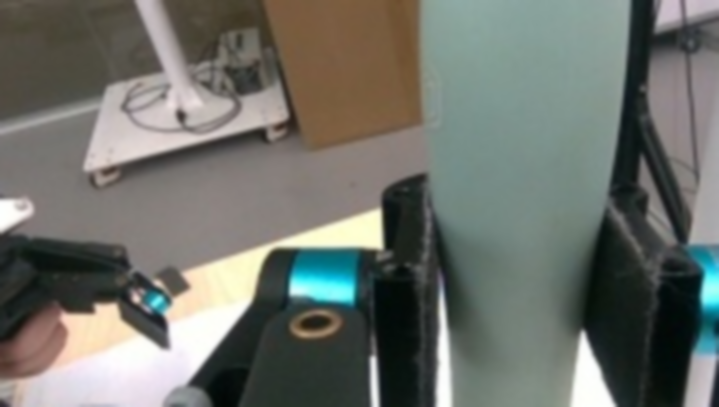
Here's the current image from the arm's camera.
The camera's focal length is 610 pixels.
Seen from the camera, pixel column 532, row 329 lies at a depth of 92 millimeters.
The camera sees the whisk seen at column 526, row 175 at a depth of 80 millimeters.
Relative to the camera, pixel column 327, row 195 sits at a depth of 1840 millimeters.
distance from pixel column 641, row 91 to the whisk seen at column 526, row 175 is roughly 1423 millimeters
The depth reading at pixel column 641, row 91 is 1331 millimeters.
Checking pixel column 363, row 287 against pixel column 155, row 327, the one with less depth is pixel column 363, row 287.
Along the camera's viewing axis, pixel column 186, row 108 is 2255 millimeters out.
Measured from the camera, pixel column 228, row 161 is 2101 millimeters away.
